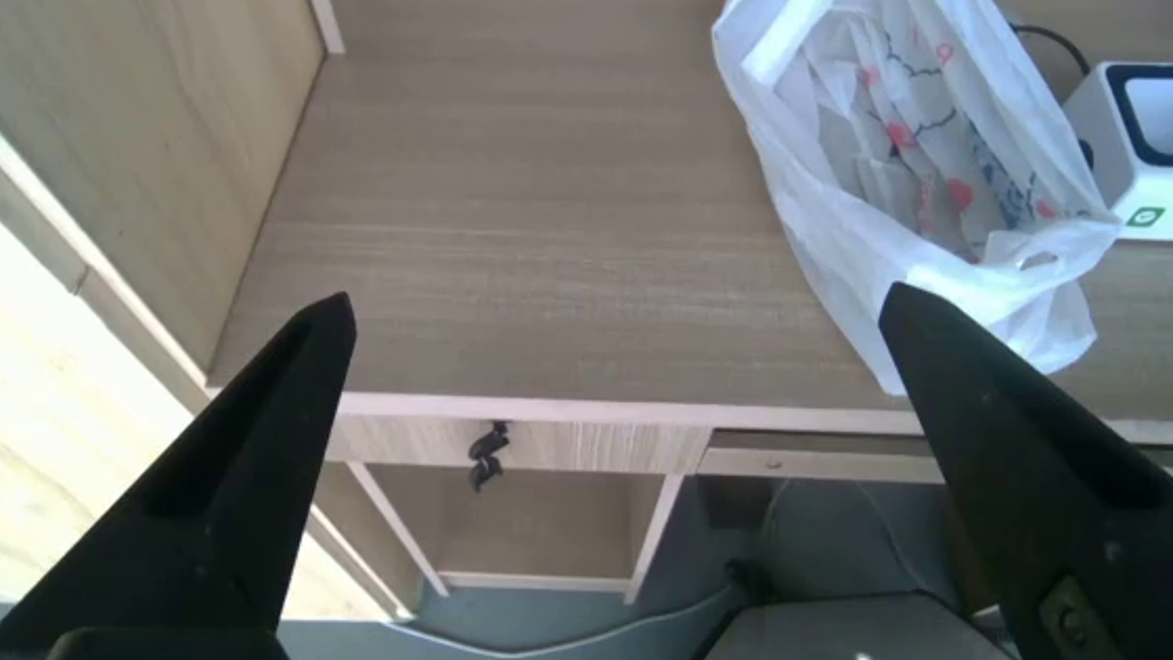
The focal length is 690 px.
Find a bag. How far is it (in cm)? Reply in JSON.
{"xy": [935, 193], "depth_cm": 49.5}
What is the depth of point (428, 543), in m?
0.876
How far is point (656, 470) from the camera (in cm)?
54.0
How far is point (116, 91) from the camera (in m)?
0.329
